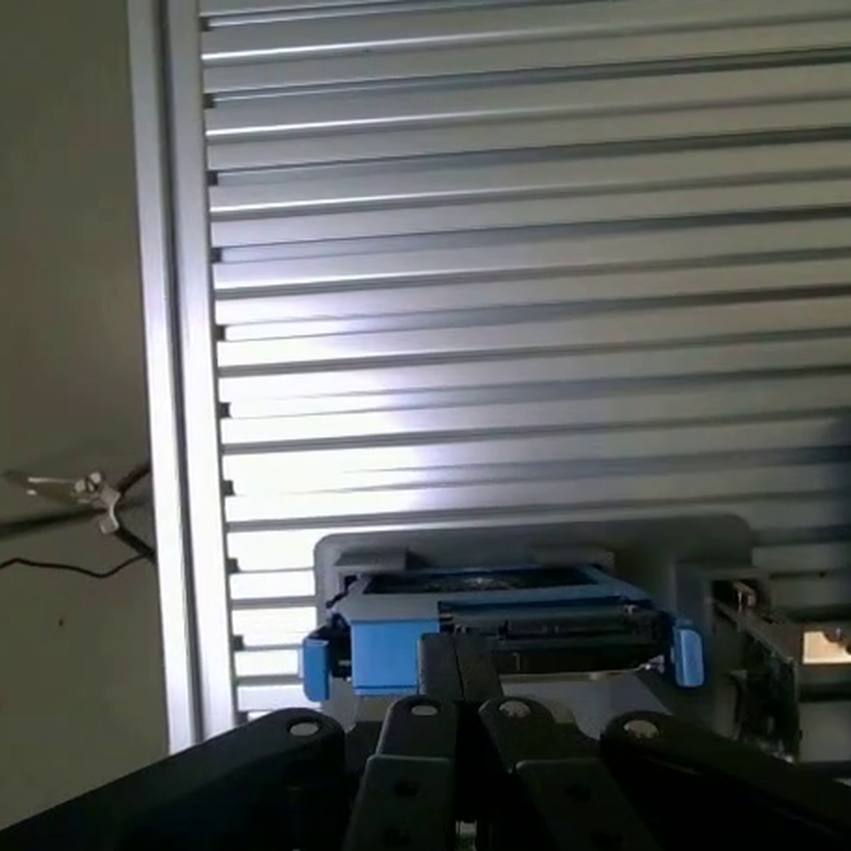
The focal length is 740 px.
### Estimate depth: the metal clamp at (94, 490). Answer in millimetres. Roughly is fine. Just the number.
855

